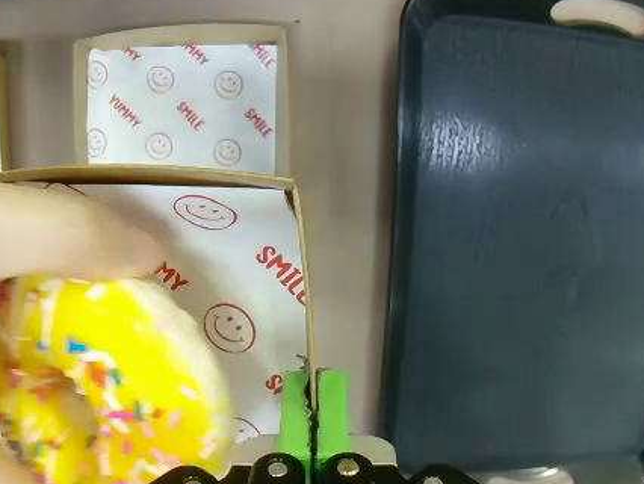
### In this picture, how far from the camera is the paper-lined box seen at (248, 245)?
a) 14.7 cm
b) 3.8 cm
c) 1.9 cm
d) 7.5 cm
a) 14.7 cm

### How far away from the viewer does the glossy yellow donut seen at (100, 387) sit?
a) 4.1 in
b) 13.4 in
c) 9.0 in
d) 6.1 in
d) 6.1 in

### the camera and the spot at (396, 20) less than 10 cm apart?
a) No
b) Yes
a) No

